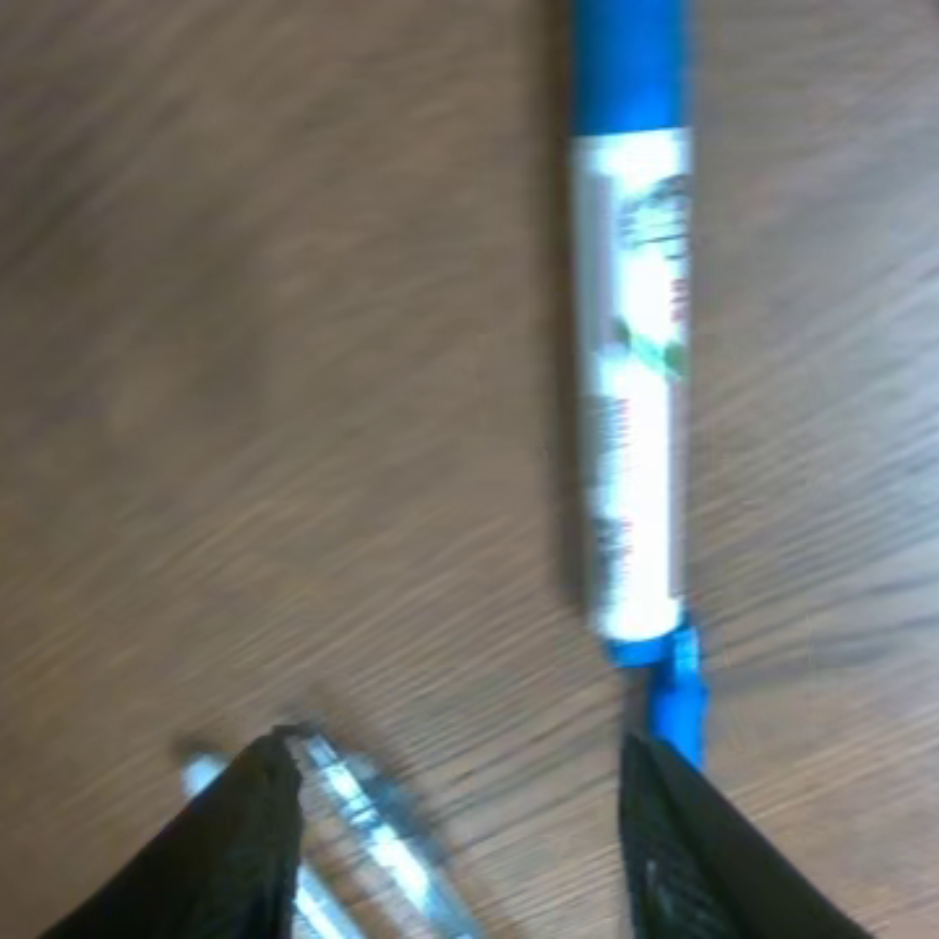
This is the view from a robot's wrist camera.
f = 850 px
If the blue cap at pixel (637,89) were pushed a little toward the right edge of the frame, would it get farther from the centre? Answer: yes
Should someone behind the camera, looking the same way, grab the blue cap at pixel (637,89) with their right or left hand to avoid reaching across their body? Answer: right
